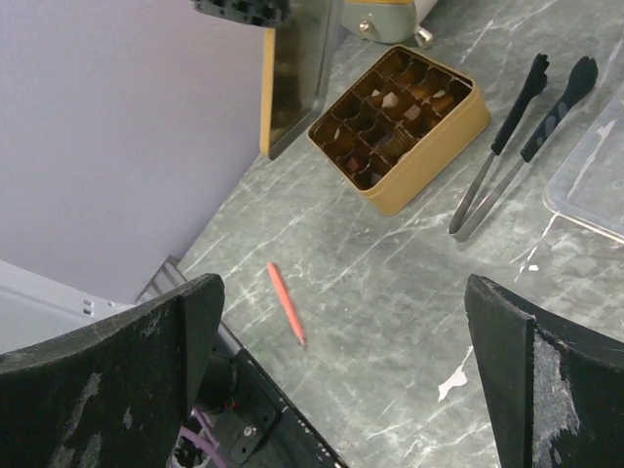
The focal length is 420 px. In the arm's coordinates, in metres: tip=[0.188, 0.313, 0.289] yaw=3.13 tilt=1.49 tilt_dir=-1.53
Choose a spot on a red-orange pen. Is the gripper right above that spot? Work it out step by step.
Red-orange pen: at (273, 268)
Going straight down, the gripper lands at: (532, 418)
Gap right in the picture ≈ -0.293 m
Gap up in the picture ≈ 0.218 m
Picture right, in the arm's axes = (cos(yaw), sin(yaw)) = (cos(3.13), sin(3.13)) = (-1.000, 0.012)
Picture up, in the arm's axes = (-sin(yaw), cos(yaw)) = (-0.012, -1.000)
Move = gap right × picture right + gap up × picture up = -0.293 × (-1.000, 0.012) + 0.218 × (-0.012, -1.000) = (0.290, -0.222) m
Goal = tip + move = (0.188, 0.313) + (0.290, -0.222) = (0.478, 0.091) m
Length of the move = √(0.290² + (-0.222)²) = 0.365 m
Lined up (within 0.02 m)? 0.365 ≥ 0.02, so no
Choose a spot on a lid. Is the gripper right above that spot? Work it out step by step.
Lid: at (298, 44)
Going straight down, the gripper lands at: (532, 418)
Gap right in the picture ≈ -0.083 m
Gap up in the picture ≈ 0.276 m
Picture right, in the arm's axes = (cos(yaw), sin(yaw)) = (cos(3.13), sin(3.13)) = (-1.000, 0.012)
Picture up, in the arm's axes = (-sin(yaw), cos(yaw)) = (-0.012, -1.000)
Move = gap right × picture right + gap up × picture up = -0.083 × (-1.000, 0.012) + 0.276 × (-0.012, -1.000) = (0.080, -0.277) m
Goal = tip + move = (0.188, 0.313) + (0.080, -0.277) = (0.268, 0.036) m
Length of the move = √(0.080² + (-0.277)²) = 0.288 m
Lined up (within 0.02 m)? 0.288 ≥ 0.02, so no
